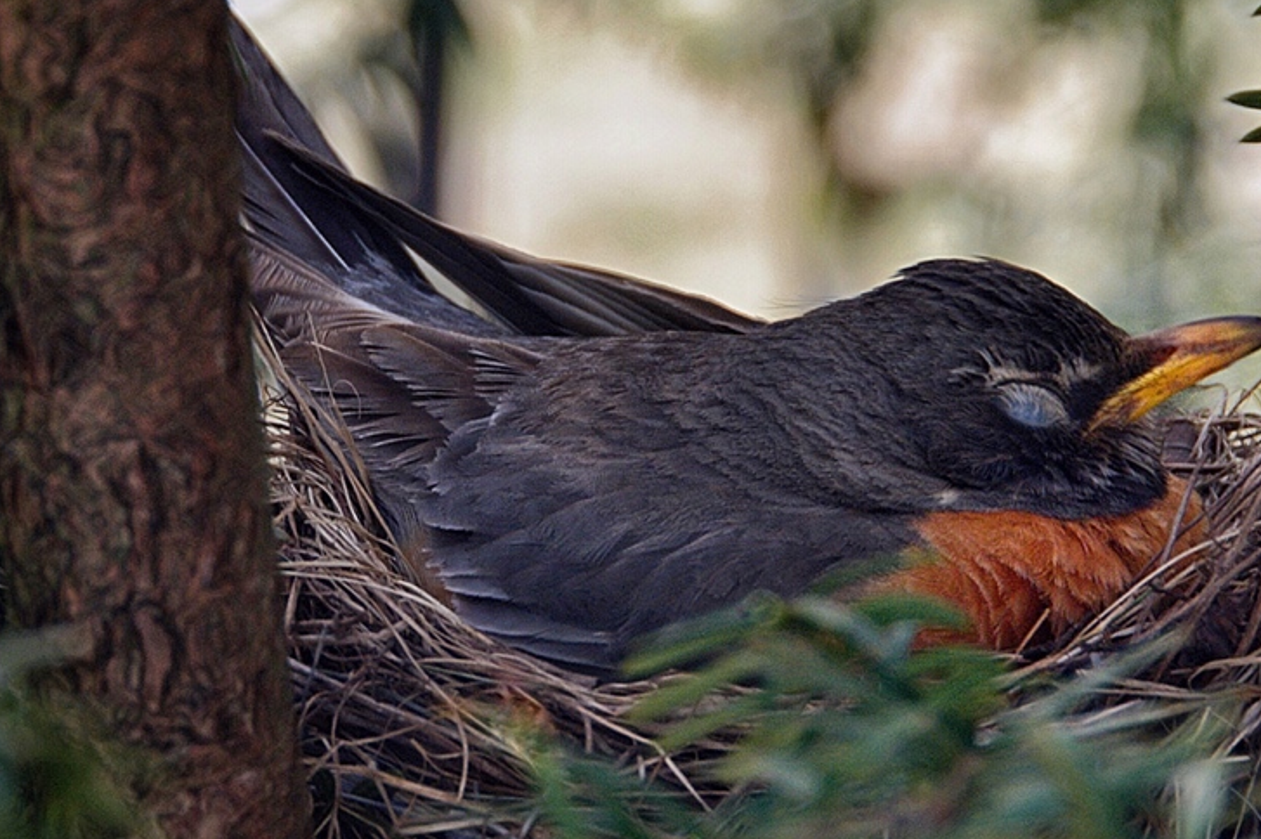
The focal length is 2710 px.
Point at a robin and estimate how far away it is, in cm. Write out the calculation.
Position in the image: (710, 416)
Opposite edges: (269, 325), (1192, 508)
Size in the image = sqrt((1192 - 269)**2 + (508 - 325)**2) = 941 px
True size ~ 17.7 cm
Depth = focal length * true size / size in the image = 2710 * 17.7 / 941 = 51.0 cm
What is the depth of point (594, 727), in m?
0.438
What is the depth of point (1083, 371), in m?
0.510
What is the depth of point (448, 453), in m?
0.503
